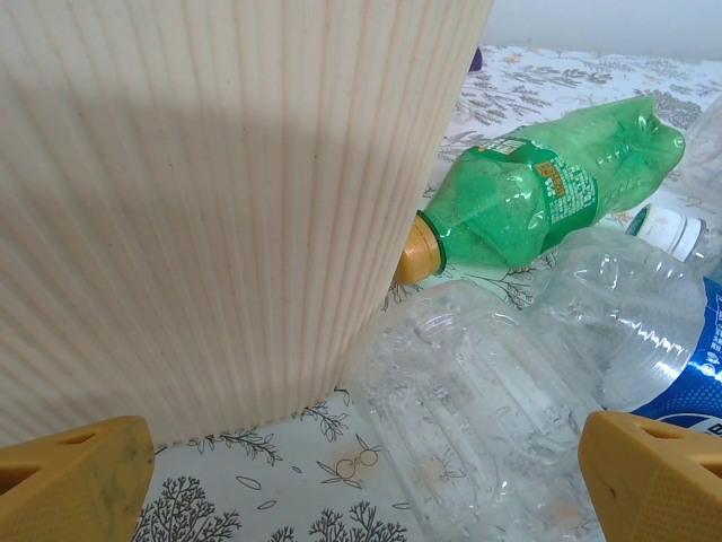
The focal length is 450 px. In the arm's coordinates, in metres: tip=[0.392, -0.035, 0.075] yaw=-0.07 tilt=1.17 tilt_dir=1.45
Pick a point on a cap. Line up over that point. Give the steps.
Cap: pixel (668, 230)
Spot straight below the gripper: (341, 516)
Offset right in the picture ≈ 0.137 m
Offset up in the picture ≈ 0.105 m
Picture right, in the arm's axes = (cos(yaw), sin(yaw)) = (cos(-0.07), sin(-0.07)) = (0.998, -0.070)
Picture up, in the arm's axes = (-sin(yaw), cos(yaw)) = (0.070, 0.998)
Move = offset right × picture right + offset up × picture up = 0.137 × (0.998, -0.070) + 0.105 × (0.070, 0.998) = (0.144, 0.095) m
Goal = tip + move = (0.392, -0.035) + (0.144, 0.095) = (0.536, 0.060) m
Length of the move = √(0.144² + 0.095²) = 0.173 m
Lined up already (within 0.02 m)? 0.173 ≥ 0.02, so no
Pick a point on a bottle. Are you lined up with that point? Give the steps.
Bottle: pixel (514, 192)
Spot straight below the gripper: (341, 516)
Offset right in the picture ≈ 0.068 m
Offset up in the picture ≈ 0.116 m
Picture right, in the arm's axes = (cos(yaw), sin(yaw)) = (cos(-0.07), sin(-0.07)) = (0.998, -0.070)
Picture up, in the arm's axes = (-sin(yaw), cos(yaw)) = (0.070, 0.998)
Move = offset right × picture right + offset up × picture up = 0.068 × (0.998, -0.070) + 0.116 × (0.070, 0.998) = (0.076, 0.111) m
Goal = tip + move = (0.392, -0.035) + (0.076, 0.111) = (0.468, 0.076) m
Length of the move = √(0.076² + 0.111²) = 0.135 m
Lined up (within 0.02 m)? 0.135 ≥ 0.02, so no
